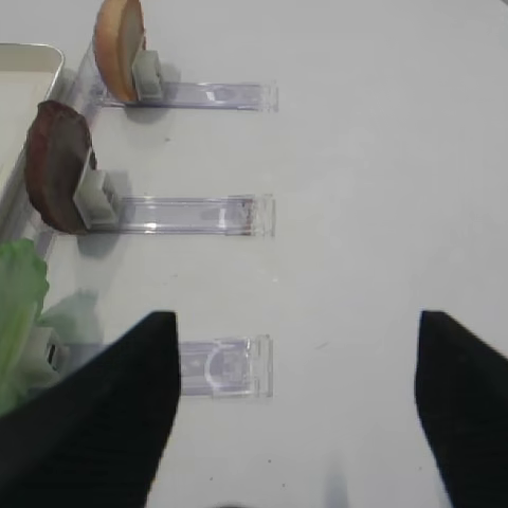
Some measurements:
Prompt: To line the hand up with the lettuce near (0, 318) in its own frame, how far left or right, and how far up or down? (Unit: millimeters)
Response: Go 154 millimeters left and 70 millimeters down.

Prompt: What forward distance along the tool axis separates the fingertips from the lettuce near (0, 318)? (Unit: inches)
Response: 5.2 inches in the pointing direction.

